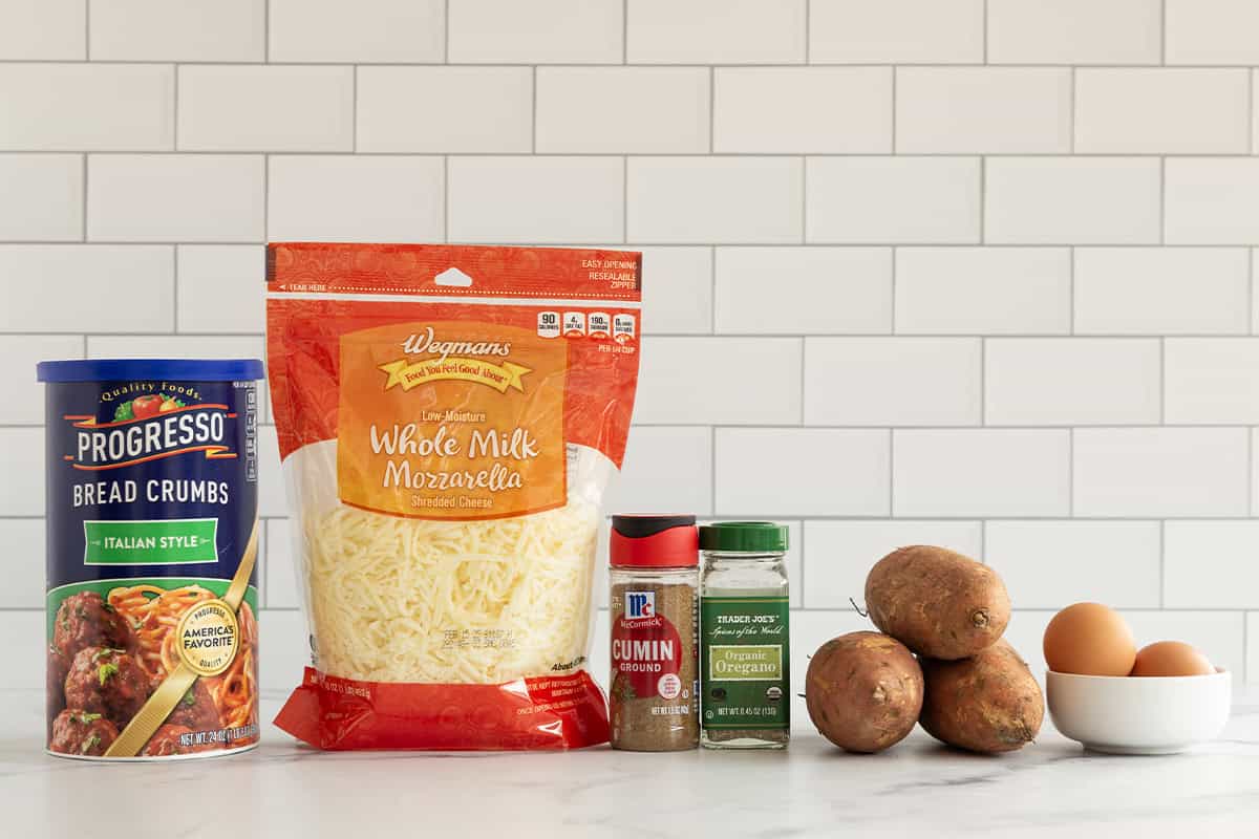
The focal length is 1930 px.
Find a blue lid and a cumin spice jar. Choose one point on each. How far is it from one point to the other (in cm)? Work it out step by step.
Blue lid: pixel (149, 369), depth ≈ 87.0 cm
Cumin spice jar: pixel (654, 631), depth ≈ 90.3 cm
Offset in the image plane ≈ 25.9 cm
Depth offset = 90.3 − 87.0 = 3.3 cm
Distance = √(offset in the image plane² + depth offset²) = √(25.9² + 3.3²) = 26.1 cm
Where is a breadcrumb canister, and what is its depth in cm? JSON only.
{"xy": [150, 559], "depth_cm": 87.0}
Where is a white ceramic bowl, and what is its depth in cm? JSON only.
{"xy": [1139, 711], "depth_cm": 89.9}
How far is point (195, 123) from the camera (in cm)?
121.3
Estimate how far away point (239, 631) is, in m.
0.891
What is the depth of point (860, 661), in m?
0.881
